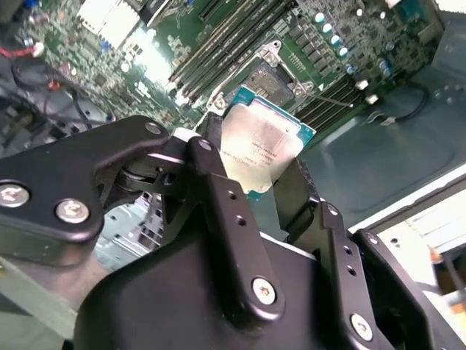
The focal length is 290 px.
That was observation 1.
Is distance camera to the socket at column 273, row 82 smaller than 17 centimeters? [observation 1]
No
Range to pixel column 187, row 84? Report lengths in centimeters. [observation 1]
31.0 centimeters
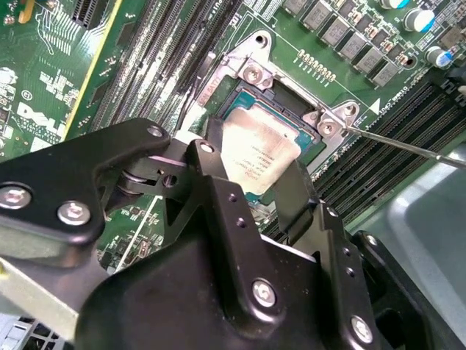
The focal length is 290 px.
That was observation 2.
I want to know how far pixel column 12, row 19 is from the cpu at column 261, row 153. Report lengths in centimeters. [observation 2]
12.0 centimeters
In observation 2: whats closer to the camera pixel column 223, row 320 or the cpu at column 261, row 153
Pixel column 223, row 320
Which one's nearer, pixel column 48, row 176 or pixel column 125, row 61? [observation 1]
Pixel column 48, row 176
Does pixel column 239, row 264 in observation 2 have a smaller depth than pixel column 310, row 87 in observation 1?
Yes
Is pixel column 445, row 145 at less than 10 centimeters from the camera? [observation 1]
No
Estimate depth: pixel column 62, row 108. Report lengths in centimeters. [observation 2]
15.0 centimeters
